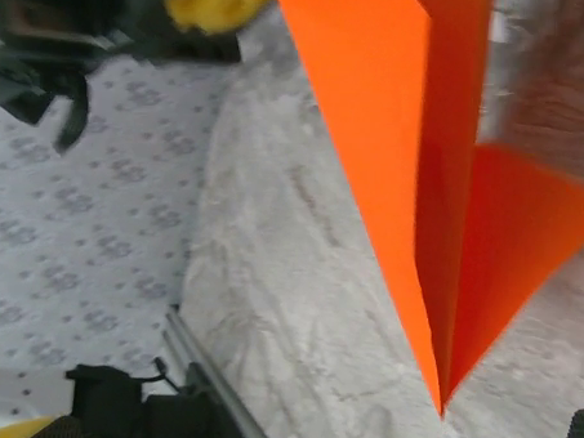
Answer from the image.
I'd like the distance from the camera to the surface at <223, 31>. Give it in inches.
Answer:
7.6 in.
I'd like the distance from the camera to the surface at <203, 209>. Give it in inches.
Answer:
28.1 in.
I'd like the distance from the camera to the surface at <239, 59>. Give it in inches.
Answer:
9.0 in.
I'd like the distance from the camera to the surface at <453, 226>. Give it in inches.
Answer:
5.7 in.
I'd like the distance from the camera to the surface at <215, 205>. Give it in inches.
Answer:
25.8 in.
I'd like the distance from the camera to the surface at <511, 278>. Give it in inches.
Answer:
6.9 in.
